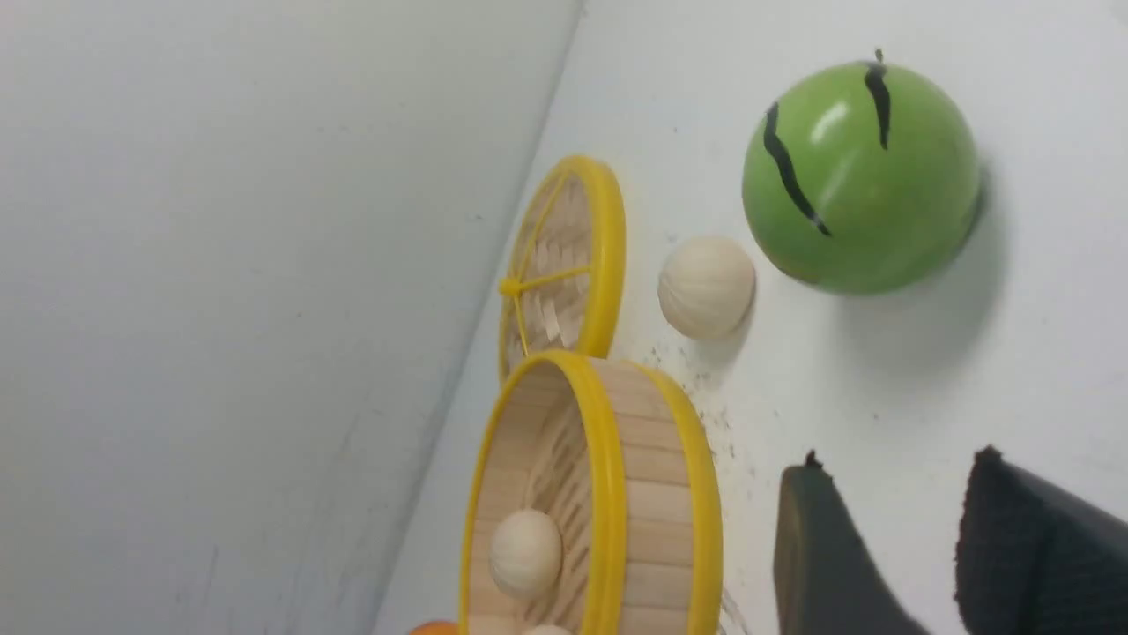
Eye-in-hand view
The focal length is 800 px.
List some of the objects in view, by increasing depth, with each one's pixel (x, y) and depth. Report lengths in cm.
green watermelon ball: [863, 177], 23.8 cm
round bamboo steamer basket: [617, 454], 37.5 cm
round bamboo steamer basket: [560, 287], 56.7 cm

